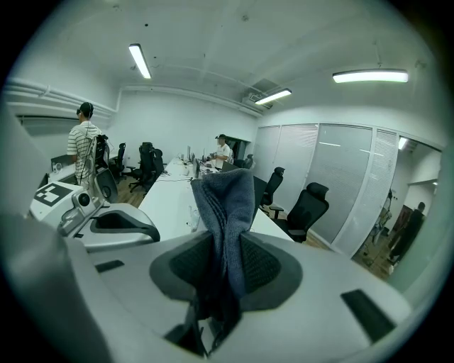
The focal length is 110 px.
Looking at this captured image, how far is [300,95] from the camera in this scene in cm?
211.2

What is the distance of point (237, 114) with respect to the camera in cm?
355.4

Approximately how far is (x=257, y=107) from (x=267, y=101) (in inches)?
47.58

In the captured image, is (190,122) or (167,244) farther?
(190,122)

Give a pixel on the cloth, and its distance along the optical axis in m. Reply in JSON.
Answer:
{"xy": [225, 202], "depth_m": 0.107}

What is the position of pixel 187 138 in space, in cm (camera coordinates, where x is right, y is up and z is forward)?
(-126.4, 136.7, 331.1)

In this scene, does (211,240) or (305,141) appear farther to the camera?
(305,141)

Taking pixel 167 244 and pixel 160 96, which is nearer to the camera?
pixel 167 244

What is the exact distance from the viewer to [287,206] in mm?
2614

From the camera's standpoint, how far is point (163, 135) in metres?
3.02

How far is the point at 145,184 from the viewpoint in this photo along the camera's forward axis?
7.786ft

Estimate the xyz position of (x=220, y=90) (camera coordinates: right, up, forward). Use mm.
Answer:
(-164, 2996, 2974)

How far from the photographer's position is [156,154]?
1.67 meters

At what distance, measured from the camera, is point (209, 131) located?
11.355 feet

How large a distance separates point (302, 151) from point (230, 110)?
274.6cm

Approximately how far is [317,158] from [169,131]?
4.12 metres

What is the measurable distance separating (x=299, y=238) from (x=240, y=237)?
4.805 feet

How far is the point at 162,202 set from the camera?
964 millimetres
